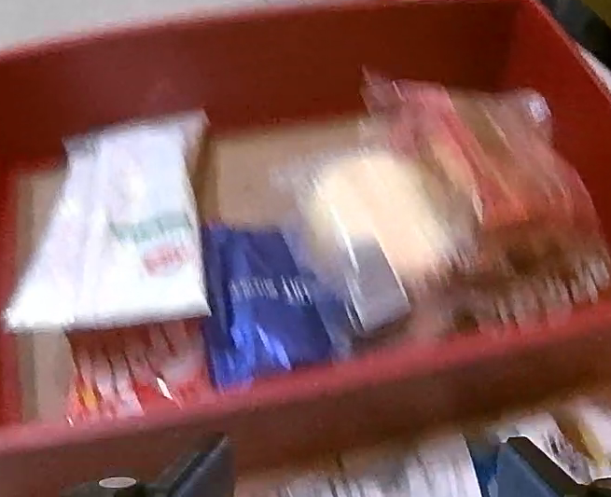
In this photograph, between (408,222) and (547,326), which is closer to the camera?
(547,326)

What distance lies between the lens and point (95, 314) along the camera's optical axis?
232mm

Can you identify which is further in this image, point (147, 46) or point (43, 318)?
point (147, 46)

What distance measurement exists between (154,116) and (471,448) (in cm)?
21.2

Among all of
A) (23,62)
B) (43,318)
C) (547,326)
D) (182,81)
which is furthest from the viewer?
(182,81)

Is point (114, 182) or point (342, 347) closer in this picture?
point (342, 347)

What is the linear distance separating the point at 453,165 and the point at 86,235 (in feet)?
0.45

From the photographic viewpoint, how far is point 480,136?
0.25 m

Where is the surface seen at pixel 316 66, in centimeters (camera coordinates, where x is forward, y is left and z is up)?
(33.3, -0.4, 8.9)

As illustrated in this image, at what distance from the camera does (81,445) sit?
18.7cm

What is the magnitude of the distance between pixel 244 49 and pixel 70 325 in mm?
155

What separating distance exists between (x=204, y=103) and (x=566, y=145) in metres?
0.17

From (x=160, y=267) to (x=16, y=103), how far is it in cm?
12.6

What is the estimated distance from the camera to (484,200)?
8.91 inches

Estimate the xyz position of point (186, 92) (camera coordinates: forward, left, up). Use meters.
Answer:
(0.327, 0.058, 0.075)

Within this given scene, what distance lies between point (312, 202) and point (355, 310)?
0.04 metres

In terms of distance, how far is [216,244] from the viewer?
0.906 ft

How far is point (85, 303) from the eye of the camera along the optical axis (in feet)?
0.77

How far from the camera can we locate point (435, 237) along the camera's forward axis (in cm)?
23.9

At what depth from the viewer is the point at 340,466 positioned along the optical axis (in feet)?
0.81

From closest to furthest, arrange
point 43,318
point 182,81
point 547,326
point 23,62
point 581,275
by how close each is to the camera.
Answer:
point 547,326, point 43,318, point 581,275, point 23,62, point 182,81

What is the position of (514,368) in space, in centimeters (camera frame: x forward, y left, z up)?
(22.1, -6.9, -3.9)

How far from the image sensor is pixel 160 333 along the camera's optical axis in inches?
9.86
